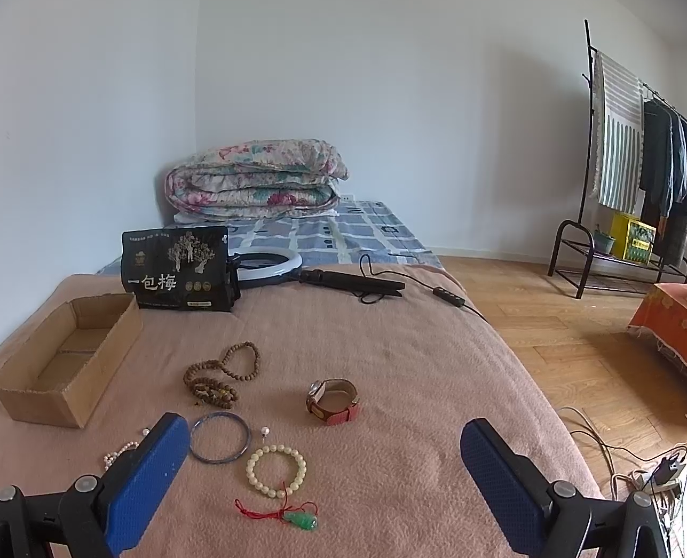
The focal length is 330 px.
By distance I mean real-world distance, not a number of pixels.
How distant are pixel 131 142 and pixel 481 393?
1270mm

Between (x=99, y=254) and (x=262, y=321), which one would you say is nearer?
(x=262, y=321)

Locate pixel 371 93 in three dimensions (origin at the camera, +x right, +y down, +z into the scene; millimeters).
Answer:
(164, -1001, 1562)

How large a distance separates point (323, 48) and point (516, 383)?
176.5 centimetres

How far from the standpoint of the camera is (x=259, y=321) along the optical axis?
0.530 metres

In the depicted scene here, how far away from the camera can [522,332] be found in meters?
1.159

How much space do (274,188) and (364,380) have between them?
1.053 m

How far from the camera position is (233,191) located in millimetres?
1248

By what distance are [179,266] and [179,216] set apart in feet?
2.757

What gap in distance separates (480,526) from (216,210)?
132.5 centimetres

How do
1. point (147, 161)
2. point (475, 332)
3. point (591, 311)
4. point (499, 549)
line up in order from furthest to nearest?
point (591, 311) > point (147, 161) > point (475, 332) > point (499, 549)

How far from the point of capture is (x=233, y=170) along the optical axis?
120.7cm

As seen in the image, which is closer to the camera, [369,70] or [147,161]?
[147,161]

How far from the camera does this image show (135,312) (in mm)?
450

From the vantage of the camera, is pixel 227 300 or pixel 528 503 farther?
pixel 227 300

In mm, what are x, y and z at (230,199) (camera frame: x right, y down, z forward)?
(-445, -328, 1244)

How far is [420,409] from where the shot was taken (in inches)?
13.90

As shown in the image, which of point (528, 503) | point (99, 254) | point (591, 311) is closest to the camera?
point (528, 503)

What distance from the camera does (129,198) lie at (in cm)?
97.1

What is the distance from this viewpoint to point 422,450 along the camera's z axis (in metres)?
0.297

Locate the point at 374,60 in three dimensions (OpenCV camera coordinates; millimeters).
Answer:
(184, -1192, 1486)

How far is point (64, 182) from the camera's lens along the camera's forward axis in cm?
61.3

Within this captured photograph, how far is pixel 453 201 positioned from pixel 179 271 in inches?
64.52
